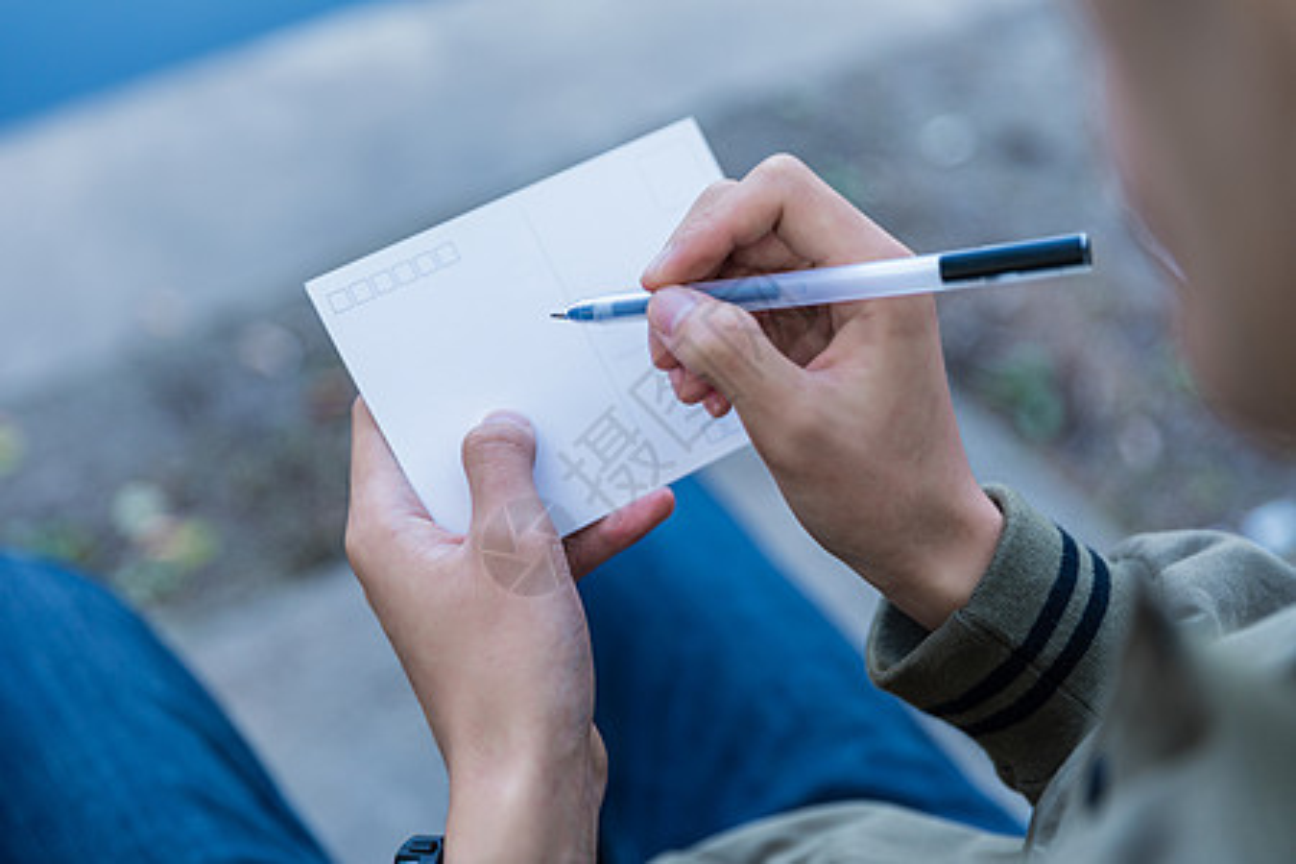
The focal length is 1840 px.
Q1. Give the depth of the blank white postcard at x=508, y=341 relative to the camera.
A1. approx. 61.2 cm

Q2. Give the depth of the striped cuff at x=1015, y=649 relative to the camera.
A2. approx. 55.5 cm

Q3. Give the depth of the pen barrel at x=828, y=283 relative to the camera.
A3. approx. 55.0 cm

